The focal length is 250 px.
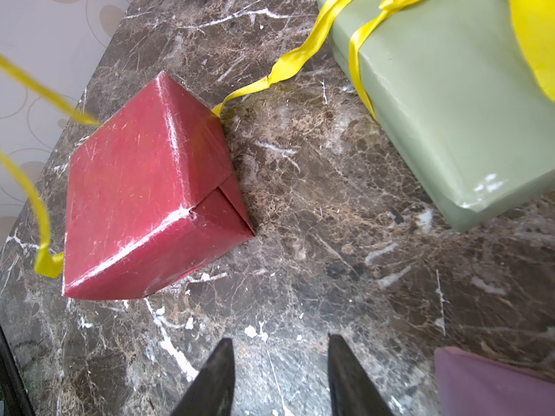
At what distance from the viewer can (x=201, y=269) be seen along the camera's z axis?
0.231 metres

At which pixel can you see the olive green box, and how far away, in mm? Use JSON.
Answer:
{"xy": [463, 134], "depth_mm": 107}

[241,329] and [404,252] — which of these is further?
[241,329]

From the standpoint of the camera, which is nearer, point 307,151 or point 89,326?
point 307,151

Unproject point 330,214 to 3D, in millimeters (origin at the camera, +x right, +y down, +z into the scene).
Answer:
(41, 5, 190)

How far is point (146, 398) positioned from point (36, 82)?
0.549 metres

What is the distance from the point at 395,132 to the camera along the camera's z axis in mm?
139

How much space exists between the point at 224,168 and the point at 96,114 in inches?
13.16

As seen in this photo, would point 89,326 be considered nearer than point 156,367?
No

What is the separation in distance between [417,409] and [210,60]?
1.201 ft

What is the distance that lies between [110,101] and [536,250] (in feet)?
1.716

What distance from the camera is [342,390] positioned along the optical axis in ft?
0.243

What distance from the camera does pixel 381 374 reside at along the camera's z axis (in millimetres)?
150

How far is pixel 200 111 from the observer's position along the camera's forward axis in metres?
0.227

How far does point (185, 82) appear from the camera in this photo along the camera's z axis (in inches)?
12.67

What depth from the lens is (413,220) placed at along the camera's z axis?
0.164 meters

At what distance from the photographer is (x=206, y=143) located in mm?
208

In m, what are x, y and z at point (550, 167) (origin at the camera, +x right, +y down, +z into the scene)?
(0.104, -0.014, 0.093)
